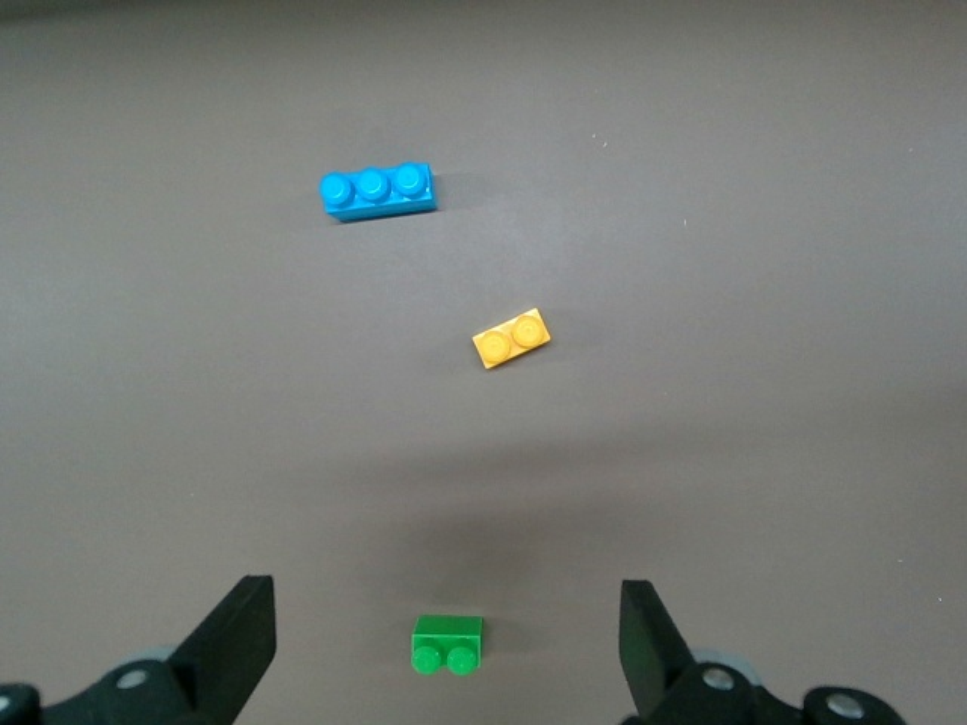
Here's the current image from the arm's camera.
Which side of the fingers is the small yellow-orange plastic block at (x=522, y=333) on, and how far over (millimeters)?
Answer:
Maybe 39 millimeters right.
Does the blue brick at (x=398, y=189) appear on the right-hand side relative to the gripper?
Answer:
No
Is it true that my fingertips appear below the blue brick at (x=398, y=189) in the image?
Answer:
Yes.
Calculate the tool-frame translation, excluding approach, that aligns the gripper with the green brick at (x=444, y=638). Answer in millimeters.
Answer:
It's 30 millimeters left and 214 millimeters down.
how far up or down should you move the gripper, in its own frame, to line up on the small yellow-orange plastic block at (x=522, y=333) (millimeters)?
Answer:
Shift 63 millimeters up.
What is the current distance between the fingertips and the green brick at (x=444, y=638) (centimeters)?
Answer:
41.0 centimeters, roughly.
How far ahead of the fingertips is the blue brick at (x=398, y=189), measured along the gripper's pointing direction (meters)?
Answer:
0.349 meters forward.
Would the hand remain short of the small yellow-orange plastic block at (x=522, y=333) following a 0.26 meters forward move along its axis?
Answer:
Yes
